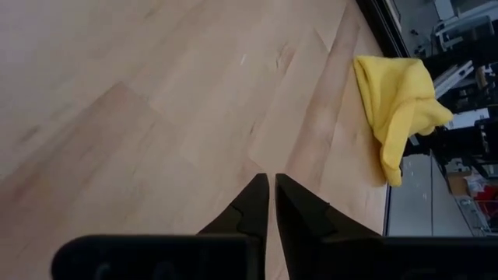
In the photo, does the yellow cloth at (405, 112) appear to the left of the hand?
no
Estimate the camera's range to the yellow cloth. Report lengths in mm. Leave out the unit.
326
